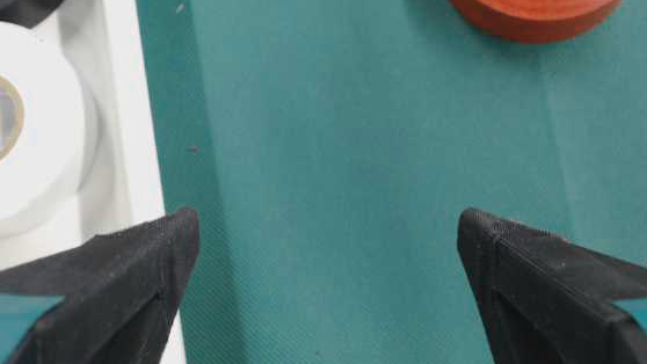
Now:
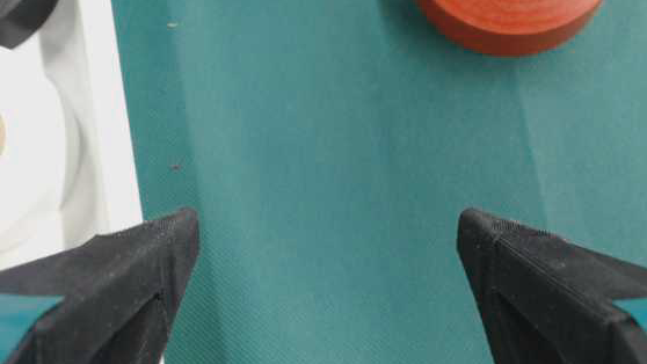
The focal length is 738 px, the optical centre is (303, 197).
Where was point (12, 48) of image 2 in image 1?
[30, 28]
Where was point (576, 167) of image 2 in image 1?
[601, 157]
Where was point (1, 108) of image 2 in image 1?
[20, 88]
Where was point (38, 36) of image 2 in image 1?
[56, 17]
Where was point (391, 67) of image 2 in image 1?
[413, 53]
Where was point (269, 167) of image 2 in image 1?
[289, 152]
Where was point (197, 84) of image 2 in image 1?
[217, 66]
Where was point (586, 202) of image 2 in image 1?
[609, 192]
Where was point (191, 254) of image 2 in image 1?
on the gripper
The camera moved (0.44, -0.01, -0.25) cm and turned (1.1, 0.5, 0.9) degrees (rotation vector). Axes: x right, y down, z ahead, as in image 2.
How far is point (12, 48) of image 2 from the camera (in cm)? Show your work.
Same point in image 1: (30, 28)
Lens distortion: small
Without the rotation = (30, 28) rotated by (-1.1, -0.5, -0.9) degrees = (21, 47)
Shift in x = 21 - 12 = 9 px, too small to triangulate
Depth: about 28.4 cm
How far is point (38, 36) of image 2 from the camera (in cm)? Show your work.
Same point in image 1: (56, 17)
Lens distortion: small
Without the rotation = (56, 17) rotated by (-1.1, -0.5, -0.9) degrees = (47, 35)
Shift in x = 47 - 38 = 9 px, too small to triangulate
Depth: about 28.6 cm
